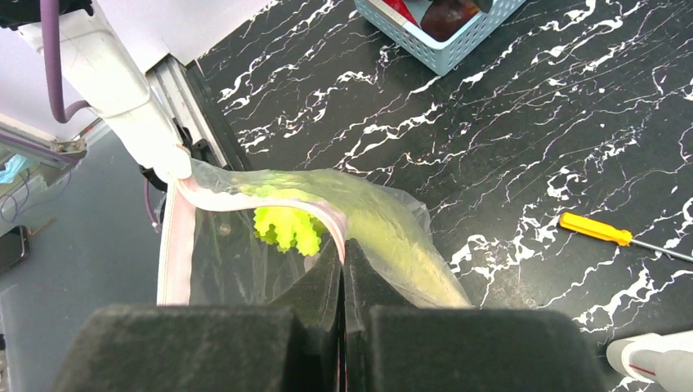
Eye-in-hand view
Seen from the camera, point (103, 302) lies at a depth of 574 mm.
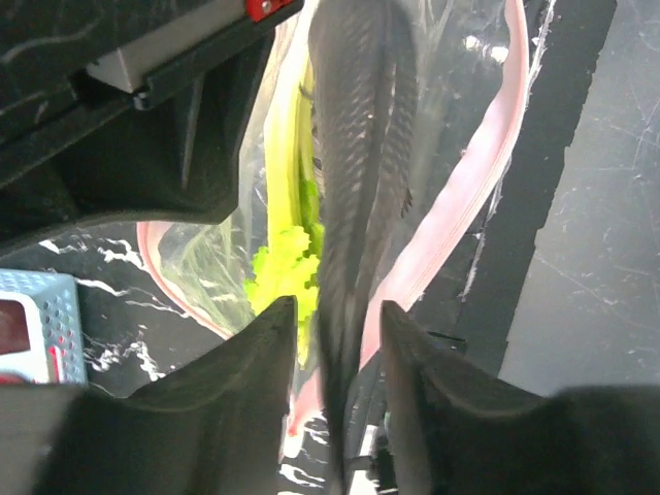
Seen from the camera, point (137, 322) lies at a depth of 492 mm.
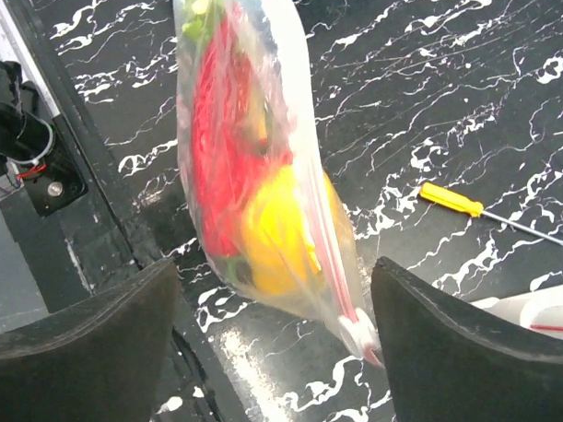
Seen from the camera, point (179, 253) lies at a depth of 475 mm.
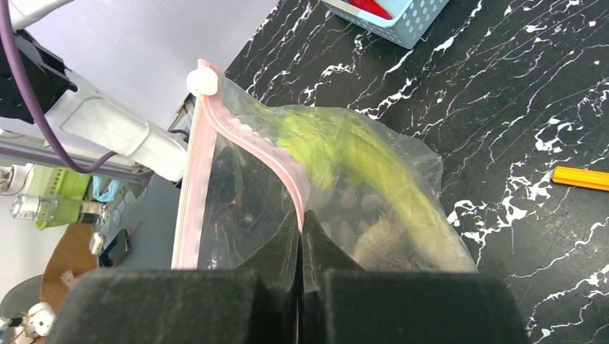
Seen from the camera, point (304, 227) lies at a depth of 117 mm.
